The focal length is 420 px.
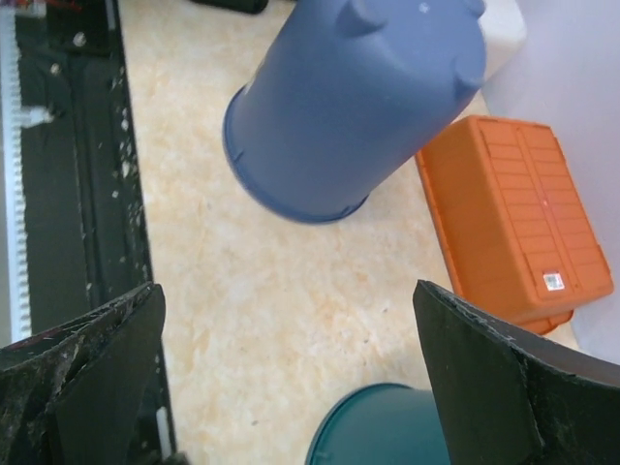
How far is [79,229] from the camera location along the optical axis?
1.447ft

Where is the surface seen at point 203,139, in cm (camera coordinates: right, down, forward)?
(-14.1, -12.3, 55.4)

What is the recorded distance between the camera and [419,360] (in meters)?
0.592

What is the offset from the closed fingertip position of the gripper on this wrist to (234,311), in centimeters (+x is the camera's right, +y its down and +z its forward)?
(-8.1, 7.2, 34.5)

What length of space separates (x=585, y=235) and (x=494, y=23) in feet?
1.271

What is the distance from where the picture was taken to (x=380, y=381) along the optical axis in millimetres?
551

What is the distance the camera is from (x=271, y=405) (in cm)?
47.7

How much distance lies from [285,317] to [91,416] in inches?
16.97

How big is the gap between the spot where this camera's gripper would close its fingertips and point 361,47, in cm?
28.3

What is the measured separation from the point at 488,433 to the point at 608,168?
0.800 m

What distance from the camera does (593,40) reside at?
2.402 feet

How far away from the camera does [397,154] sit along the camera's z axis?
0.456 meters

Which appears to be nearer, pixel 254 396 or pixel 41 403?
pixel 41 403

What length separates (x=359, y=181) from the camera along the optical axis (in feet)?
1.654

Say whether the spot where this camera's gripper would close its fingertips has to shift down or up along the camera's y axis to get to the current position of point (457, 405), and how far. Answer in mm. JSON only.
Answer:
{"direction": "down", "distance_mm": 24}

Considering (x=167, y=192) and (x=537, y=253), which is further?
(x=537, y=253)

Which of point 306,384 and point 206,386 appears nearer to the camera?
point 206,386

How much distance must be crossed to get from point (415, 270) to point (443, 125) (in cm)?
27.7

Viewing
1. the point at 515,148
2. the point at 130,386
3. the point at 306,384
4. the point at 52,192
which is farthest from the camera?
the point at 515,148

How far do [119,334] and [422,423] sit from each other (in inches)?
13.14

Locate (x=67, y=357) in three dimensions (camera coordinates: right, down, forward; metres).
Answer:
(-0.050, 0.026, 0.084)

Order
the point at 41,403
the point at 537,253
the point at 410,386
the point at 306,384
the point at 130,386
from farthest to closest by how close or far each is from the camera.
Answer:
the point at 537,253 → the point at 410,386 → the point at 306,384 → the point at 130,386 → the point at 41,403

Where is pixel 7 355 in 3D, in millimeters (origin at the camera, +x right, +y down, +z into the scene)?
(-61, 25, 82)

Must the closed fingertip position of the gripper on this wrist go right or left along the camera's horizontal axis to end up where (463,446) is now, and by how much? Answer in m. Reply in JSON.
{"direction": "right", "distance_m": 0.047}

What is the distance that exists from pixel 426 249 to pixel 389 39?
0.381 meters

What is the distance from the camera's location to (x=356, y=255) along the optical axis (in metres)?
0.603

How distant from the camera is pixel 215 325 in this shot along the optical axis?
0.478 metres
